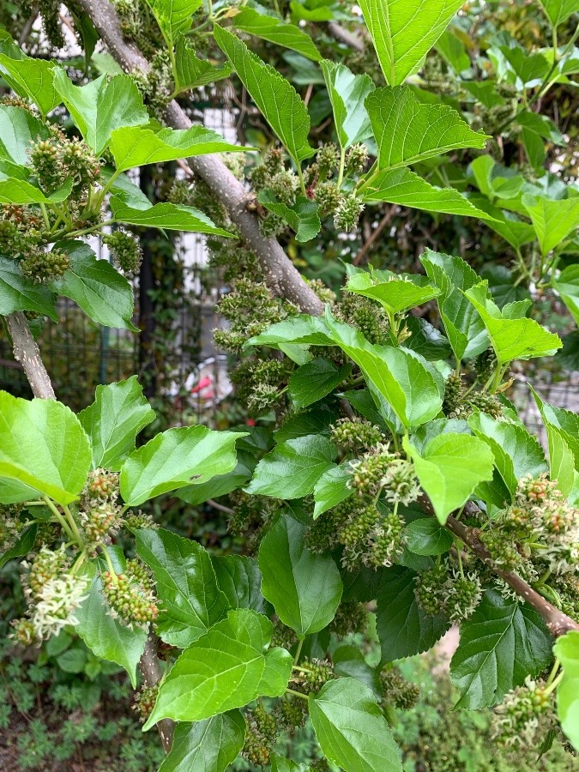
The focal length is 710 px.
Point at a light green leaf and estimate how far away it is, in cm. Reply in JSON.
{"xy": [224, 670], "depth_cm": 26.5}
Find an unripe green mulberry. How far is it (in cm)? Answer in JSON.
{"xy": [129, 600], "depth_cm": 25.0}
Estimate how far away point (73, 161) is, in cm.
29.6
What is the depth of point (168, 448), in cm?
28.4
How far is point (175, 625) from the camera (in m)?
0.29
